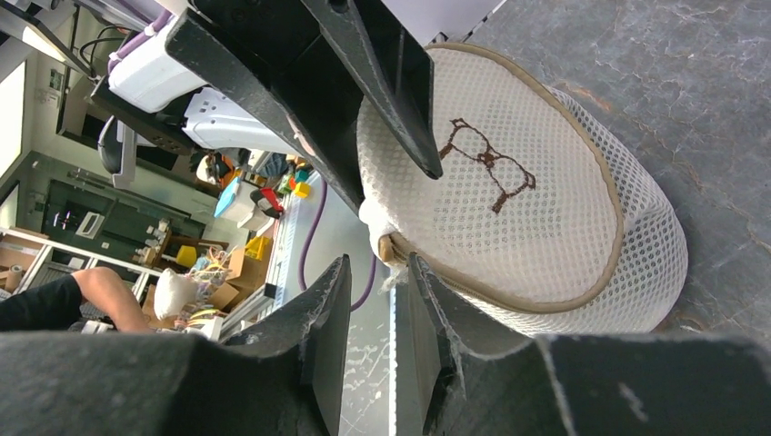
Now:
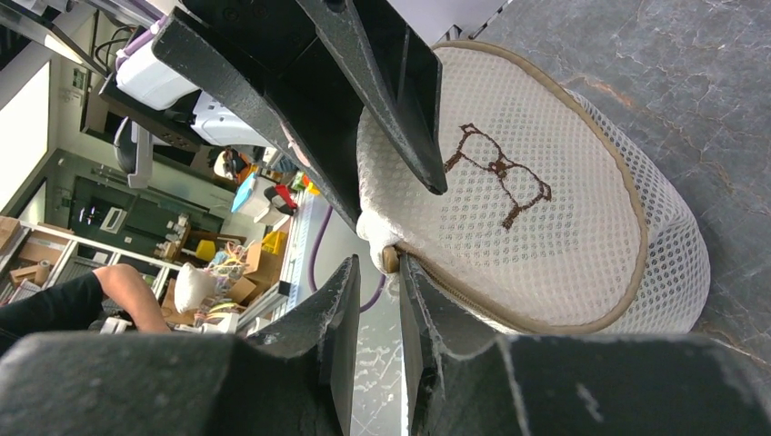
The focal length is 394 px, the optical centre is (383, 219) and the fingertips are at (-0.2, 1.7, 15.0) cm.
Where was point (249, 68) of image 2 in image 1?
[256, 65]
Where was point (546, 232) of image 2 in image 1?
[532, 217]
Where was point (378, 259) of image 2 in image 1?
[376, 247]
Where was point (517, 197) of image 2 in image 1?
[504, 185]
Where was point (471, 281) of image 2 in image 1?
[461, 262]
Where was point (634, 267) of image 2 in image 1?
[610, 250]
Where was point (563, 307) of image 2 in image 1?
[546, 286]
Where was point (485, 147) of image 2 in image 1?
[474, 140]
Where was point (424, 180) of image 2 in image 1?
[422, 165]
